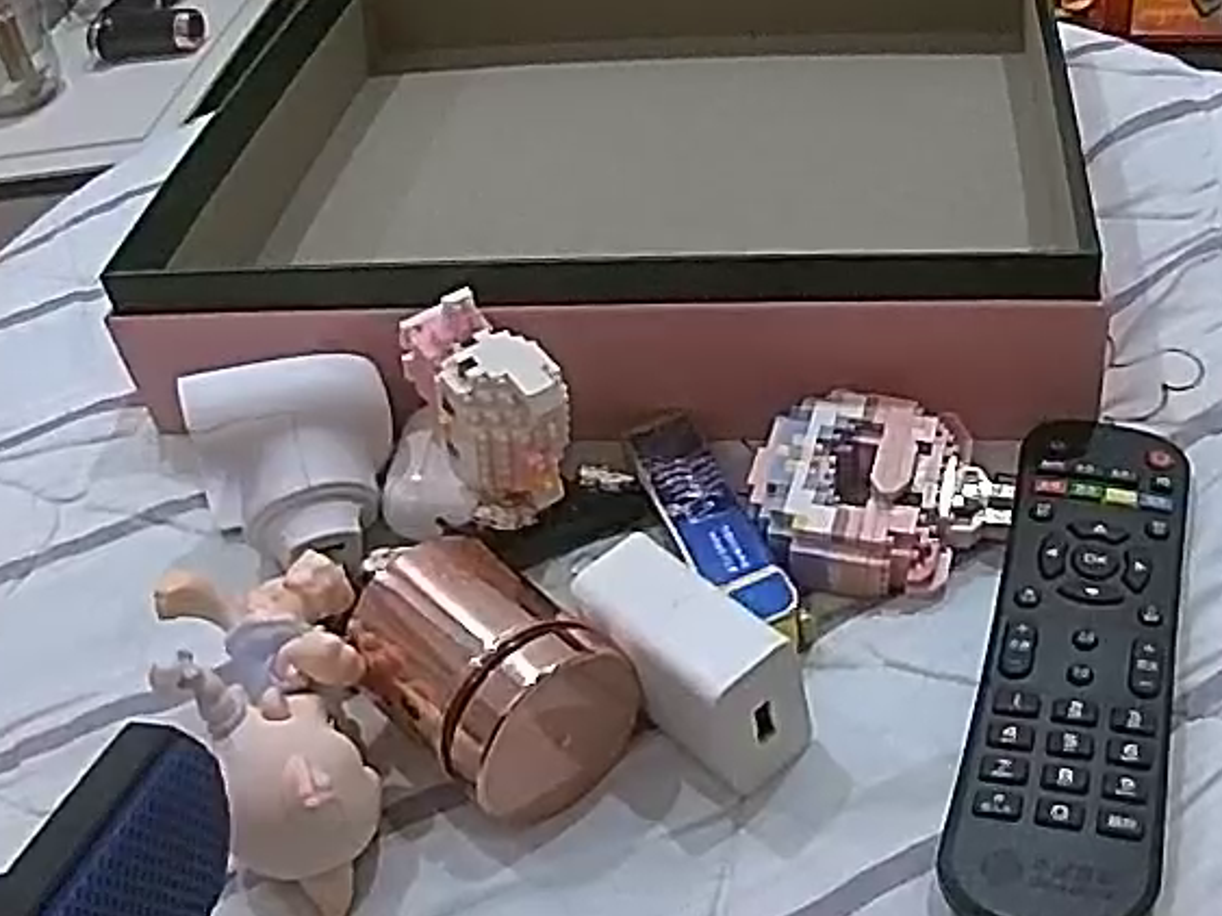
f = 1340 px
Counting objects from the left edge of the photo, would the white charger block at <730, 691> be counted before the black remote? -> yes
If the picture were mirrored horizontally, on which side of the black remote would the white charger block at <730, 691> show up, right or left? -> right
